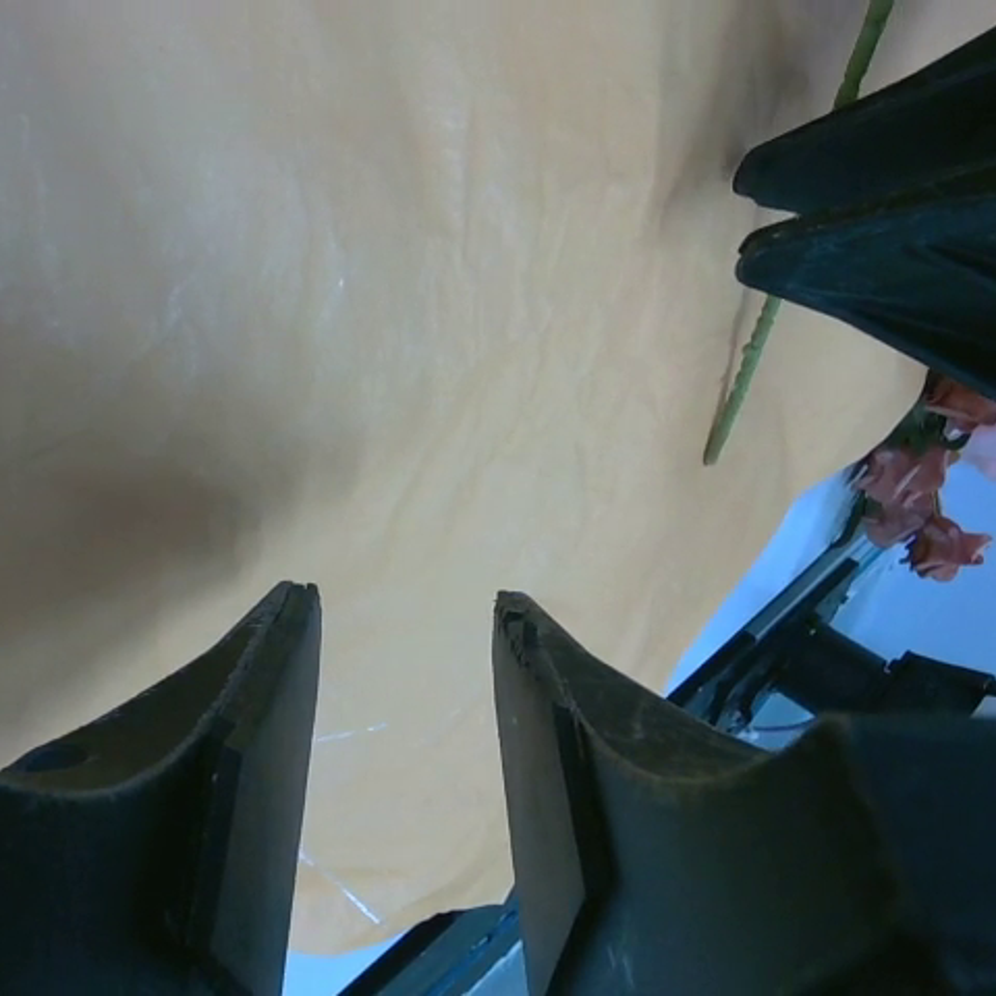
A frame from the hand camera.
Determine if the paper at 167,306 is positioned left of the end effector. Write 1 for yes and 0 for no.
1

